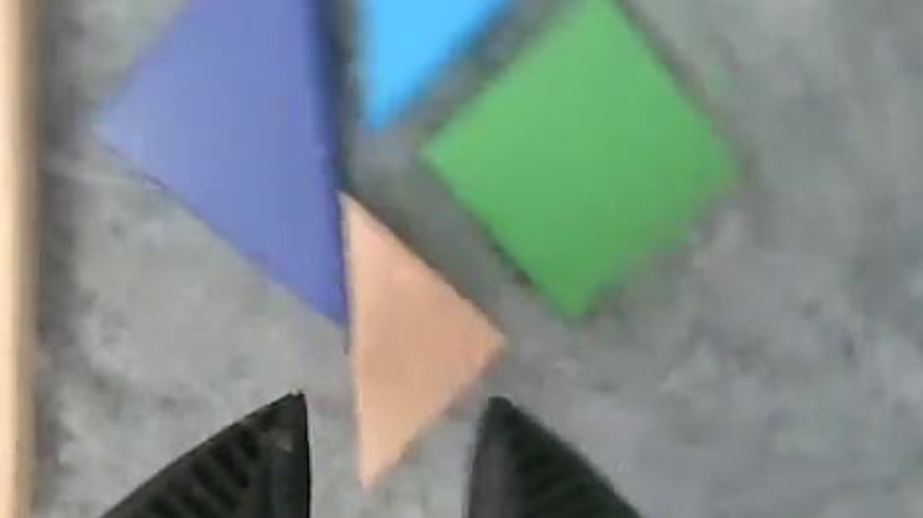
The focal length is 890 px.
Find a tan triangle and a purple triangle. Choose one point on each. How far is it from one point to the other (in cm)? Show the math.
Tan triangle: at (406, 339), depth ≈ 14.0 cm
Purple triangle: at (248, 129), depth ≈ 13.1 cm
Difference in the image plane ≈ 3.9 cm
Depth difference = 14.0 - 13.1 = 0.9 cm
Distance = sqrt(difference in the image plane^2 + depth difference^2) = sqrt(3.9^2 + 0.9^2) = 4.0 cm
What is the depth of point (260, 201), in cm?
13.4
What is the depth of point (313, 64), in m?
0.128
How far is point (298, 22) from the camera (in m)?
0.127
